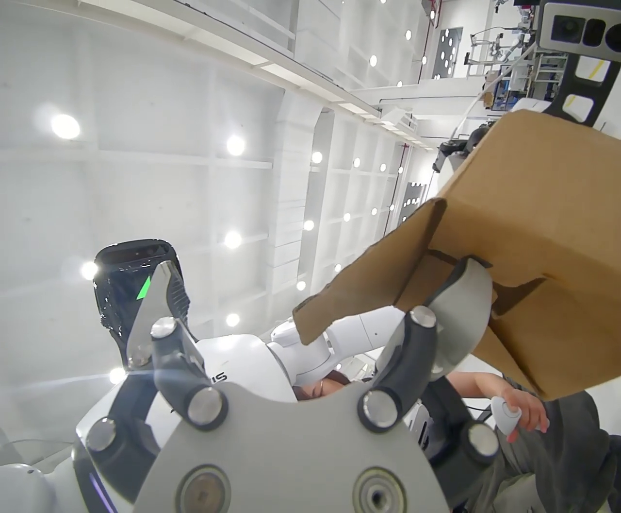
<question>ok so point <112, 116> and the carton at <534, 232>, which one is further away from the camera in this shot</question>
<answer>That's point <112, 116>.</answer>
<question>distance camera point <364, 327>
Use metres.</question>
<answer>It's roughly 0.45 m from the lens.</answer>
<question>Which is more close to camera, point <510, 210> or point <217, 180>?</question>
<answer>point <510, 210></answer>
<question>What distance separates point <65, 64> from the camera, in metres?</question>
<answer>The camera is 2.13 m from point <65, 64>.</answer>
